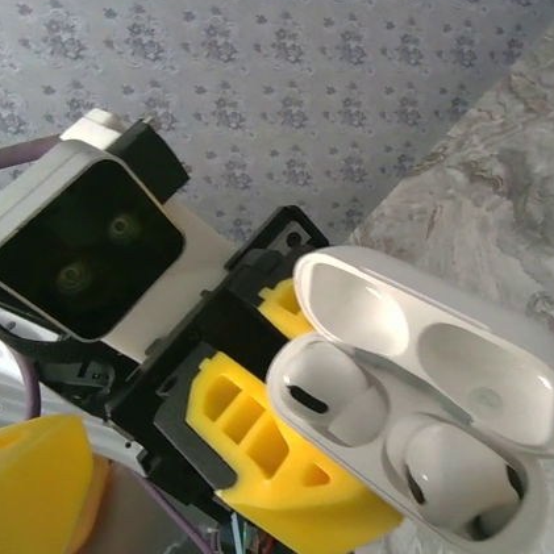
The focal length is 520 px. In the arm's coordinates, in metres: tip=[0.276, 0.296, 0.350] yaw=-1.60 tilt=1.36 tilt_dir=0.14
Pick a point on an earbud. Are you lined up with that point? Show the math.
Earbud: pixel (463, 488)
Where the gripper would land, going straight down: (342, 432)
Error right in the picture ≈ 0.016 m
Error up in the picture ≈ -0.012 m
Picture right, in the arm's axes = (cos(yaw), sin(yaw)) = (cos(-1.60), sin(-1.60)) = (-0.029, -1.000)
Picture up, in the arm's axes = (-sin(yaw), cos(yaw)) = (1.000, -0.029)
Move = error right × picture right + error up × picture up = 0.016 × (-0.029, -1.000) + (-0.012) × (1.000, -0.029) = (-0.012, -0.016) m
Goal = tip + move = (0.276, 0.296) + (-0.012, -0.016) = (0.264, 0.280) m
Length of the move = √((-0.012)² + (-0.016)²) = 0.02000 m
Lined up (within 0.02 m)? 0.02000 ≥ 0.02, so no
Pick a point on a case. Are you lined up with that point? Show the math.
Case: pixel (449, 357)
Where the gripper would land, going straight down: (342, 432)
Error right in the picture ≈ 0.022 m
Error up in the picture ≈ 0.008 m
Picture right, in the arm's axes = (cos(yaw), sin(yaw)) = (cos(-1.60), sin(-1.60)) = (-0.029, -1.000)
Picture up, in the arm's axes = (-sin(yaw), cos(yaw)) = (1.000, -0.029)
Move = error right × picture right + error up × picture up = 0.022 × (-0.029, -1.000) + 0.008 × (1.000, -0.029) = (0.007, -0.022) m
Goal = tip + move = (0.276, 0.296) + (0.007, -0.022) = (0.283, 0.274) m
Length of the move = √(0.007² + (-0.022)²) = 0.023 m
Lined up (within 0.02 m)? 0.023 ≥ 0.02, so no
